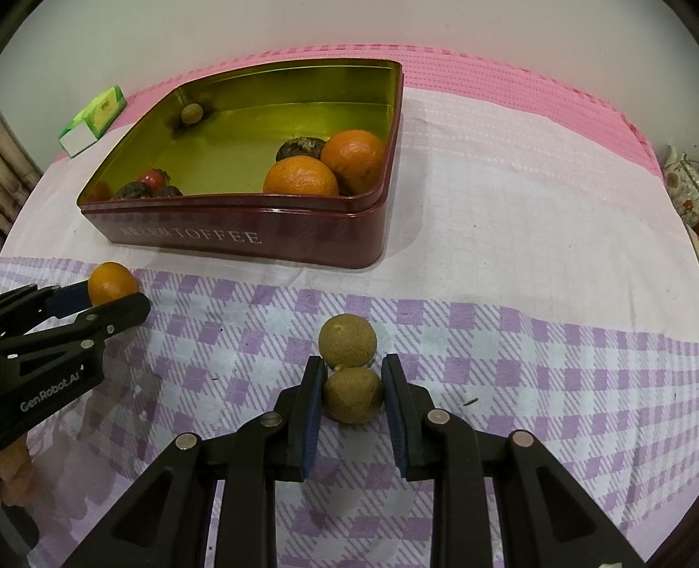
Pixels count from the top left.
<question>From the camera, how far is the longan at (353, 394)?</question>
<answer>Approximately 10.3 cm.</answer>
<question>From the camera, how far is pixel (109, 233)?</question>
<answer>Approximately 16.2 cm.</answer>
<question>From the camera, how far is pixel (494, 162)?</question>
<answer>Approximately 18.6 cm.</answer>
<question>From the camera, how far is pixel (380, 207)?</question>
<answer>Approximately 11.6 cm.</answer>
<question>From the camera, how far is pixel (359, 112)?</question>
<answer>Approximately 22.1 cm.</answer>
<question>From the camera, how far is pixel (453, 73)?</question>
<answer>Approximately 26.7 cm.</answer>
